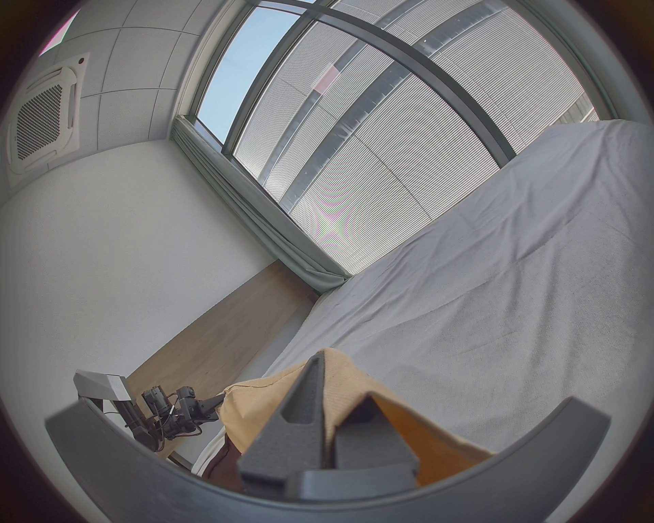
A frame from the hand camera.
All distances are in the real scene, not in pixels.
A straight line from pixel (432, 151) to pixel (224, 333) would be 159.5 cm long.
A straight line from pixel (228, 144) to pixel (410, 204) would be 162.8 cm long.
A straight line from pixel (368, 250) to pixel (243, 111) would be 153.5 cm long.
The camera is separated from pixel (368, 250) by 122.6 cm.
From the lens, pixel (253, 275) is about 126.4 cm away.
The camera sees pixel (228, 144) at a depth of 131.9 cm.
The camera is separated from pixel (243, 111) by 110.9 cm.
